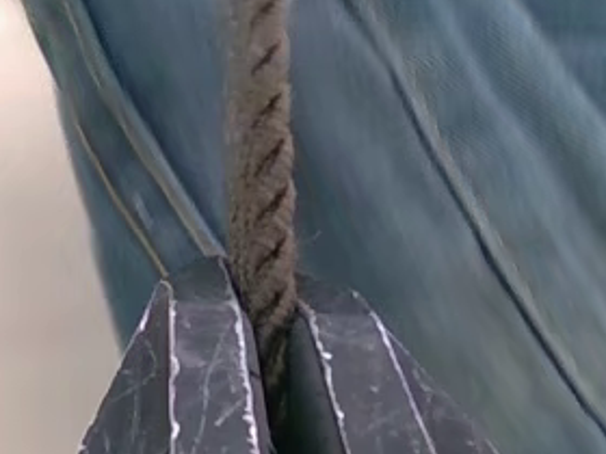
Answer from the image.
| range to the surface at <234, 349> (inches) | 2.8 |
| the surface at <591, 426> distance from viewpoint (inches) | 5.5 |
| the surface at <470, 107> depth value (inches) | 6.0 |
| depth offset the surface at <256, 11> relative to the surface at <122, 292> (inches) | -2.7 |
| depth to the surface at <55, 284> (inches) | 5.8 |
